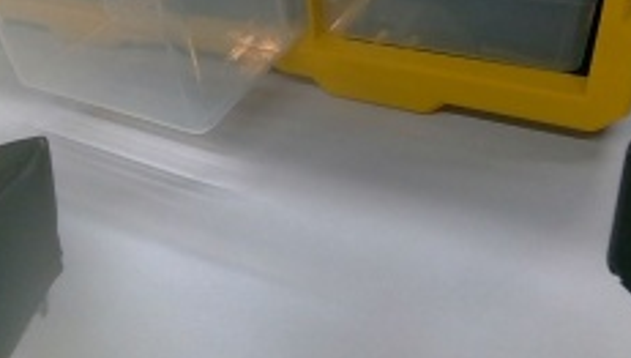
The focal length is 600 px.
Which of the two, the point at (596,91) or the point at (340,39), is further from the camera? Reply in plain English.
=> The point at (340,39) is further away.
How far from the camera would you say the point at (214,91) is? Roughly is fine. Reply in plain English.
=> It's 23cm away.
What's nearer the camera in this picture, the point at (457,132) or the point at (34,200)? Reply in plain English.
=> The closer one is the point at (34,200).
